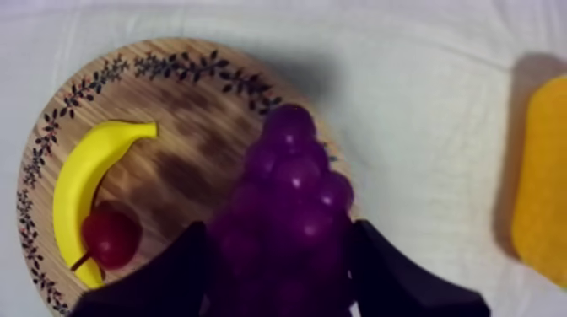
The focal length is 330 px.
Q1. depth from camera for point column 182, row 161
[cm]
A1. 24 centimeters or so.

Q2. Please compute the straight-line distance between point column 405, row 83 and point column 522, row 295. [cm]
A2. approx 27 centimeters

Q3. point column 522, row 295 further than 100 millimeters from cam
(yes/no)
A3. Yes

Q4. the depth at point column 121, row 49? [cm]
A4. About 22 centimeters from the camera.

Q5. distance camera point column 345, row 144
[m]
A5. Roughly 0.25 meters.

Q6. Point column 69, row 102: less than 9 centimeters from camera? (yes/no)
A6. No

